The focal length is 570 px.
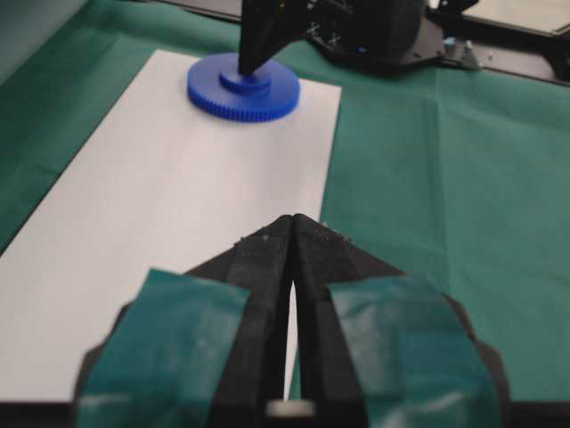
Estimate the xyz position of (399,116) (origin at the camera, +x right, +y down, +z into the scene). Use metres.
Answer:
(0.131, -0.099, 0.597)

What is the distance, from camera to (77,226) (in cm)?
41.0

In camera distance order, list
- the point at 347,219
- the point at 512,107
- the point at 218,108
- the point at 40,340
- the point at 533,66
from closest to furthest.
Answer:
1. the point at 40,340
2. the point at 347,219
3. the point at 218,108
4. the point at 512,107
5. the point at 533,66

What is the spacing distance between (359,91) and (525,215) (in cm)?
22.6

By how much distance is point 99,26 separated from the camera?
663 millimetres

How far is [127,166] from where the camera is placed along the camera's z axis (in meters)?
0.470

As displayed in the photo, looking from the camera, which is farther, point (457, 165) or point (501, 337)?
point (457, 165)

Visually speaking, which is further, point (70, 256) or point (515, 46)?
point (515, 46)

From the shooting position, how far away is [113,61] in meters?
0.602

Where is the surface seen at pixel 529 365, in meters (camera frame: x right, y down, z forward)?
(0.168, 0.102, 0.373)

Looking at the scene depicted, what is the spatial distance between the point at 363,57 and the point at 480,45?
0.734 ft

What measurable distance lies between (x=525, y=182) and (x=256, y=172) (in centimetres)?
25.9

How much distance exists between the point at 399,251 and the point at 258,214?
0.370ft

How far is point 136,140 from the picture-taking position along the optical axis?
499 millimetres

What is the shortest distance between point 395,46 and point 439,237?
1.028 feet

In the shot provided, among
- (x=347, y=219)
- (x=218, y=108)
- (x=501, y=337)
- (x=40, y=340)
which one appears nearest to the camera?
(x=40, y=340)

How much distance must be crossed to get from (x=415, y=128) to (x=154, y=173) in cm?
27.4

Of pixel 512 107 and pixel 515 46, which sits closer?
pixel 512 107

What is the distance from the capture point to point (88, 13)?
26.85 inches

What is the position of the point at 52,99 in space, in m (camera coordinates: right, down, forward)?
(-0.209, -0.104, 0.532)

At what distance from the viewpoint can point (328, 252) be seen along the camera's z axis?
0.115 metres

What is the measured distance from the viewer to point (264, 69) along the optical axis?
58.7 cm

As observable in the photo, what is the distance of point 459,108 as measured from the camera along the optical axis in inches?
24.80
